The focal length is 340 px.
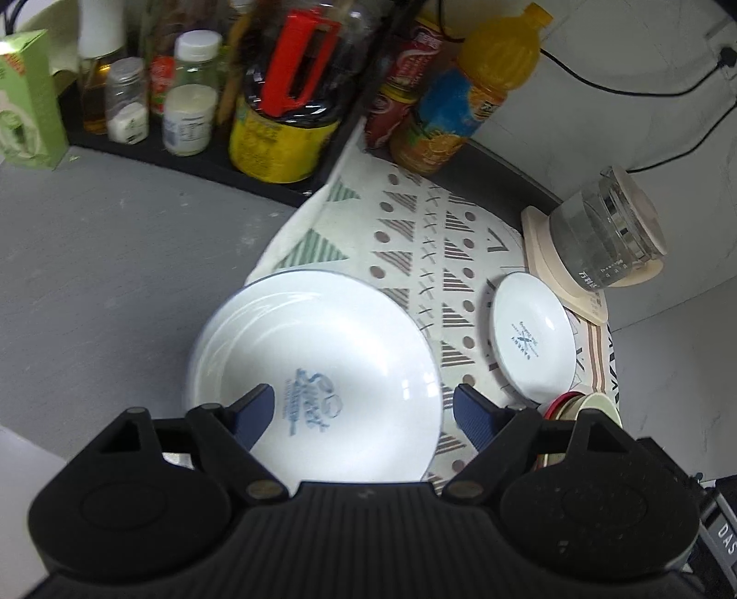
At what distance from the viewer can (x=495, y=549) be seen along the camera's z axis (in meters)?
0.042

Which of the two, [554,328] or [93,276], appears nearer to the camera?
[93,276]

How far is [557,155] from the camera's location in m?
0.450

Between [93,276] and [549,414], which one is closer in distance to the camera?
[93,276]

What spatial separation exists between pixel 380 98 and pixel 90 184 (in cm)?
33.6

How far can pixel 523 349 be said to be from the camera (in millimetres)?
401

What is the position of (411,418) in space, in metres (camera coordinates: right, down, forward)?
(0.040, 0.096, 0.283)

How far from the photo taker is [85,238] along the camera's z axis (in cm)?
23.5

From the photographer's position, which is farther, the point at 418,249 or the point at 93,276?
the point at 418,249

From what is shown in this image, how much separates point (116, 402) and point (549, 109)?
0.606m

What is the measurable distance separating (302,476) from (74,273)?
26.7 centimetres

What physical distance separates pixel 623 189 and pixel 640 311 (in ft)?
2.604

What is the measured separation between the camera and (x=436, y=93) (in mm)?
331

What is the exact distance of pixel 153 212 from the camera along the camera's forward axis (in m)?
0.274

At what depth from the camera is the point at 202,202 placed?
0.299 metres

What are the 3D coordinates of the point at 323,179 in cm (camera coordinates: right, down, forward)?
(-3.9, -11.7, 29.8)

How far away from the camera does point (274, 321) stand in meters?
0.270

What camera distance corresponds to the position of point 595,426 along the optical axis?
0.079m

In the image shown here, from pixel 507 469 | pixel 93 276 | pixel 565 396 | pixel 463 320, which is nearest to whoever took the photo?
pixel 507 469

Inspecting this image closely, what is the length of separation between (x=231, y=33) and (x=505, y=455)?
33.2 centimetres

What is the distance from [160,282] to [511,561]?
303 mm

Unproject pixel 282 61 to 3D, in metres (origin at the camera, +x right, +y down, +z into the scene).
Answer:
(-0.060, -0.177, 0.195)

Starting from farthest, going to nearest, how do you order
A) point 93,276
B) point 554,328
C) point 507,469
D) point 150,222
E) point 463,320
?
point 554,328
point 463,320
point 150,222
point 93,276
point 507,469
